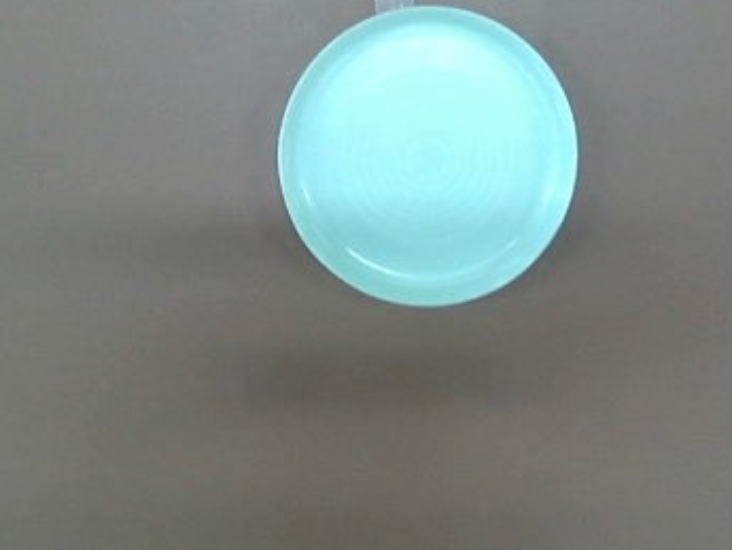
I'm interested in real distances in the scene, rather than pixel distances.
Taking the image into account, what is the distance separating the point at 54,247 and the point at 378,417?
24.2 cm

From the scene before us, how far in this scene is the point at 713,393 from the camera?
0.555m

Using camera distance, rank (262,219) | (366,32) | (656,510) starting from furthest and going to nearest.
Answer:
(656,510) → (262,219) → (366,32)

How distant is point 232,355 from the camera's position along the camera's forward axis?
55.7 cm

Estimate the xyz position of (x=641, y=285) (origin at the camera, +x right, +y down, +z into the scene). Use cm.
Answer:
(18.3, 0.7, 53.8)

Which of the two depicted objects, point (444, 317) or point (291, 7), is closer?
point (291, 7)

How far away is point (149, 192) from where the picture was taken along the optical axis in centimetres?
53.1

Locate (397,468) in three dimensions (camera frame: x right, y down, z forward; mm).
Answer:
(22, 134, 573)

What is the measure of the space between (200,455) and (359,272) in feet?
0.567

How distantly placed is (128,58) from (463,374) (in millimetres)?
296

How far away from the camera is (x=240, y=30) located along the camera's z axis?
0.506 m

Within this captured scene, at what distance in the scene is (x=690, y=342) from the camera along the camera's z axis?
1.794 feet

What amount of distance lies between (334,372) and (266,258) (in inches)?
3.55

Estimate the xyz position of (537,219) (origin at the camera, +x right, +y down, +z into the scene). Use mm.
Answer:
(110, -35, 524)

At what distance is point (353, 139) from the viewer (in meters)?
0.519

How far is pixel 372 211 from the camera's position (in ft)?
1.737

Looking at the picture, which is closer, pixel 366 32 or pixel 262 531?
pixel 366 32

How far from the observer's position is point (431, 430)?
1.857 ft

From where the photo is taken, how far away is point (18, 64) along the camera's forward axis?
1.684ft

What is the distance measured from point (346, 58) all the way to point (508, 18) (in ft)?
0.335

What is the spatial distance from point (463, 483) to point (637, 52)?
30.9 centimetres

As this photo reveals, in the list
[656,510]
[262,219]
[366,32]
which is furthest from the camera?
[656,510]
